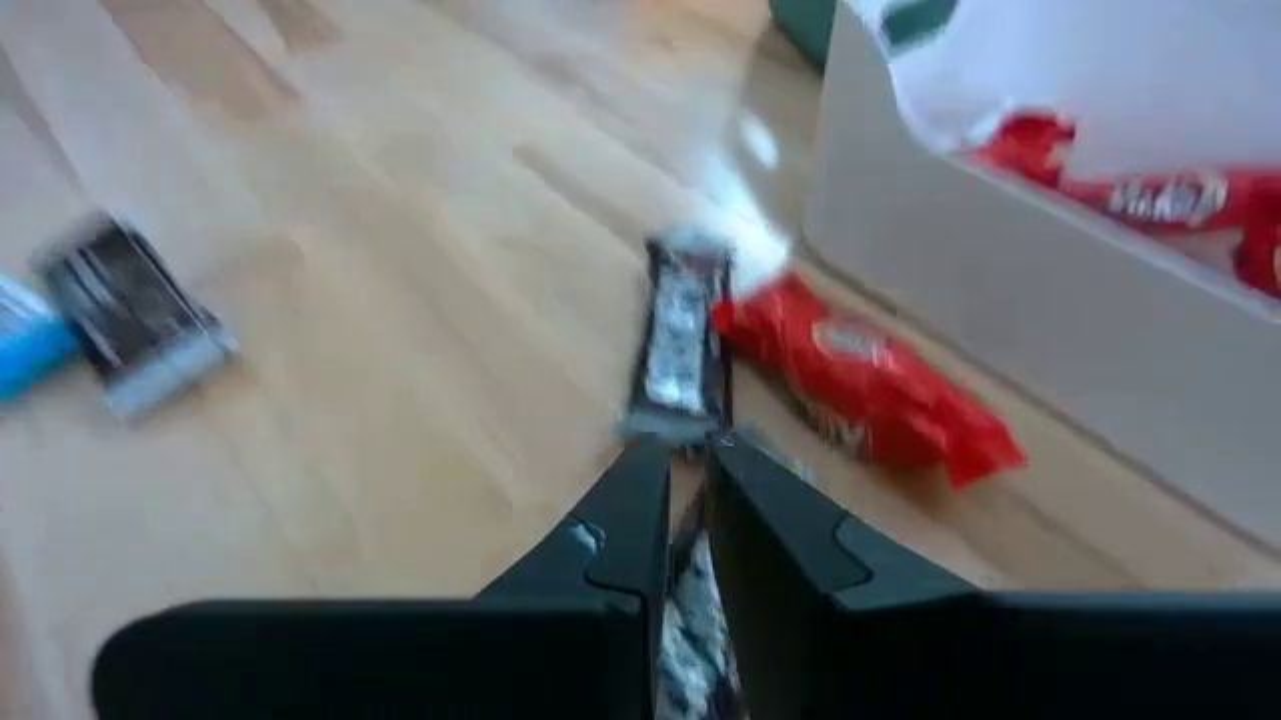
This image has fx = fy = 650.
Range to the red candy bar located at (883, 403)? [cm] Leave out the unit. 15.8
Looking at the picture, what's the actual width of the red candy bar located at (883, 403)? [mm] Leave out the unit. 30
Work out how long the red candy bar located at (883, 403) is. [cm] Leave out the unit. 7.2
